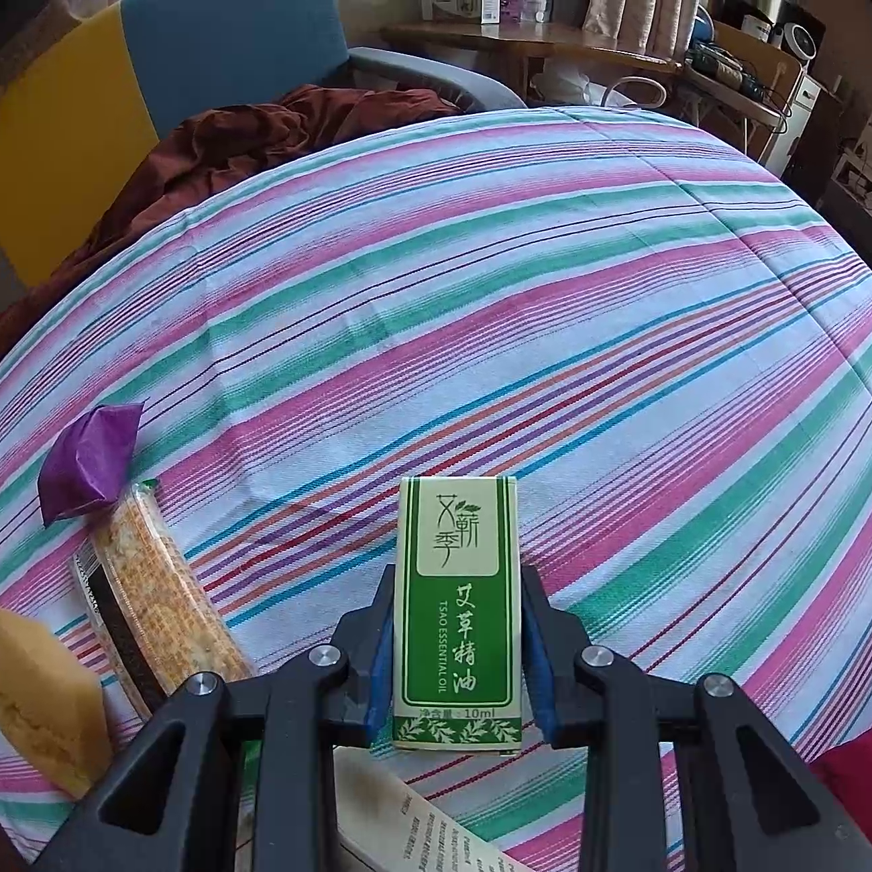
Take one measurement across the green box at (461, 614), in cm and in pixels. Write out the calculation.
Physical size ≈ 3.1 cm
Edge pixels: (394, 614), (520, 614)
Size in the image = 520 - 394 = 126 px
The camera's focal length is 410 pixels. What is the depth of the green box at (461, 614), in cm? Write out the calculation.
Depth = focal length * physical size / size in the image = 410 * 3.1 / 126 = 10.1 cm
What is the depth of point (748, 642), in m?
0.11
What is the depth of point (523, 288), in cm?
17.3
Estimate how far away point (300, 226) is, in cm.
19.4
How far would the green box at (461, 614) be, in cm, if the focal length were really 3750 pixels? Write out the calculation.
Depth = focal length * physical size / size in the image = 3750 * 3.1 / 126 = 92.3 cm
